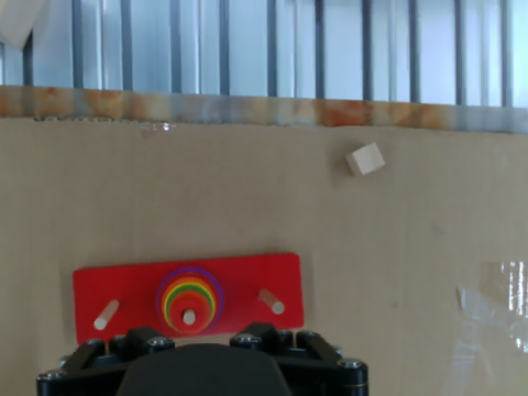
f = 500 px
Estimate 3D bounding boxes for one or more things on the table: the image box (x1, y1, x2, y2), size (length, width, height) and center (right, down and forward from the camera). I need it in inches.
1. small wooden cube: [346, 143, 385, 176]; [0.9, 0.8, 1.0]; [3.1, -1.2, 16.4] in

